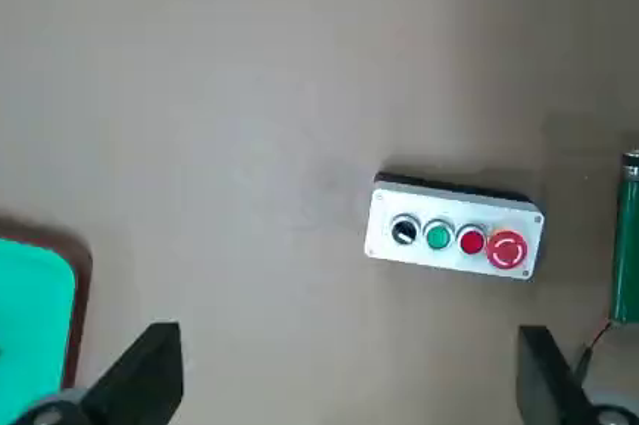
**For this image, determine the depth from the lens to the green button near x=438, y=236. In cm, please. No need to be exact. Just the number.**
55

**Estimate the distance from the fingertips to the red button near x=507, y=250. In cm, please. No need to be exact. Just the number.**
41

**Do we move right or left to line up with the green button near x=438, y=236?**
right

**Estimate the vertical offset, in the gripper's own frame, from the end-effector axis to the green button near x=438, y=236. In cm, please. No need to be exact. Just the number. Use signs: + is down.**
8

